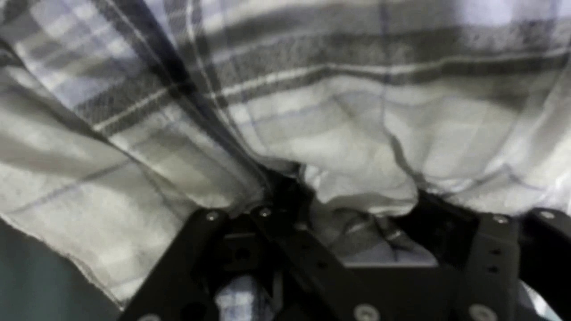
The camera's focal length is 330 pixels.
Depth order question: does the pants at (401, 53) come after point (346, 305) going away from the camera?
Yes.
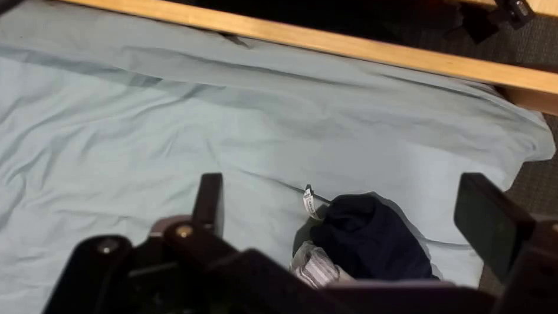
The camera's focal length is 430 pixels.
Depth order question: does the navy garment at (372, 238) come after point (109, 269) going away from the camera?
Yes.
